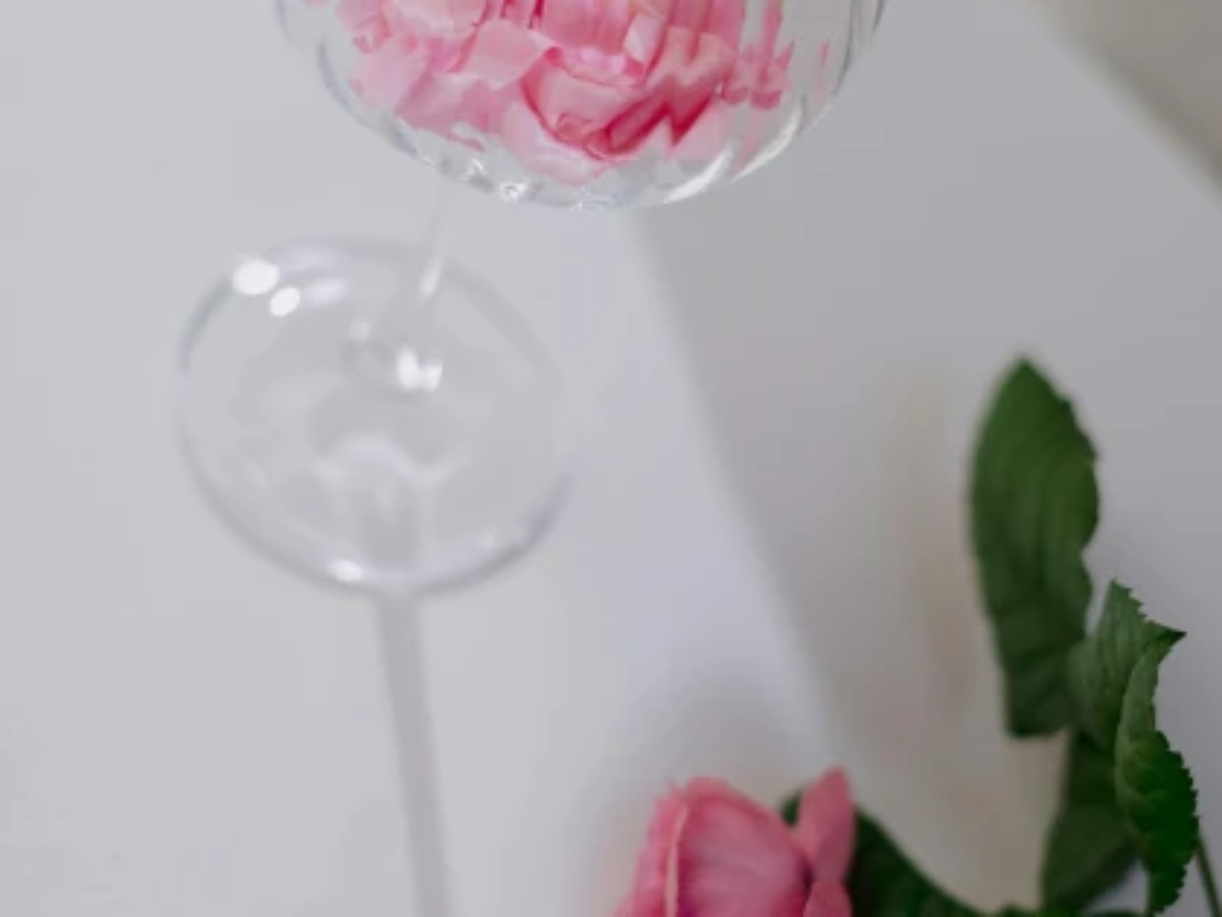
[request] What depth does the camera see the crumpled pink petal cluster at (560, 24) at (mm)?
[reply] Around 501 millimetres.
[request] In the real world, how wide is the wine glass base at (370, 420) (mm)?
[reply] About 74 millimetres across.
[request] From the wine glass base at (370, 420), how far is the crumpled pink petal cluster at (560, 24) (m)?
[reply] The distance is about 0.13 metres.
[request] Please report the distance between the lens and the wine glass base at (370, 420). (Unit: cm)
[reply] Estimated at 61 centimetres.
